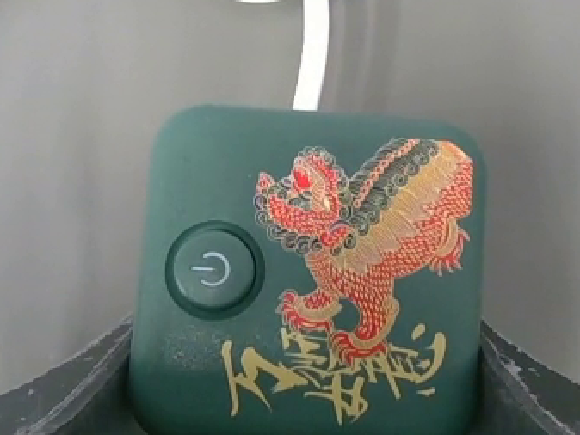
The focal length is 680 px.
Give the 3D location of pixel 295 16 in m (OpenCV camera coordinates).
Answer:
(0.002, -0.066, 0.224)

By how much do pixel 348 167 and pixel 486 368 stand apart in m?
0.04

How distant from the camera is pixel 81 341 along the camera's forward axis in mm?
240

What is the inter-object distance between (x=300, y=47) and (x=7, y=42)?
137 millimetres

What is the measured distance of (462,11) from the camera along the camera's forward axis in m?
0.20

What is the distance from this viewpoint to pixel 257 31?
22.9cm

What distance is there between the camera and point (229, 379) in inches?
4.12

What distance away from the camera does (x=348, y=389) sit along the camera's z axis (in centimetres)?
10.4

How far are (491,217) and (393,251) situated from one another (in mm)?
87

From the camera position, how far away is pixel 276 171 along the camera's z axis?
0.359 ft

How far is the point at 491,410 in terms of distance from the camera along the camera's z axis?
0.10 meters

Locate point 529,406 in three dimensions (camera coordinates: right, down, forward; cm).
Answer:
(3.2, 2.5, 8.9)

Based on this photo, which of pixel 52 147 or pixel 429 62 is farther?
pixel 52 147

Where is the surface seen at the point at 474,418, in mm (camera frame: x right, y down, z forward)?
(32, 35, 115)

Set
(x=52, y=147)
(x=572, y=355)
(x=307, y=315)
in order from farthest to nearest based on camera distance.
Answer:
1. (x=52, y=147)
2. (x=572, y=355)
3. (x=307, y=315)

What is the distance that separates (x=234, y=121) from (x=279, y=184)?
0.01 meters

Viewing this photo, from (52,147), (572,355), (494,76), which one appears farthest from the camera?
(52,147)

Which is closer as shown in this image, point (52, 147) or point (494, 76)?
point (494, 76)

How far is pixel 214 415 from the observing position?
4.11 inches

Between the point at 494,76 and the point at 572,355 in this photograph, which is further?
the point at 494,76

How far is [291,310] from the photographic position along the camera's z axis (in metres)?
0.10

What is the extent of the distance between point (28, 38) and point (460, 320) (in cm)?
23.7

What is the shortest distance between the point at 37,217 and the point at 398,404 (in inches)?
7.70
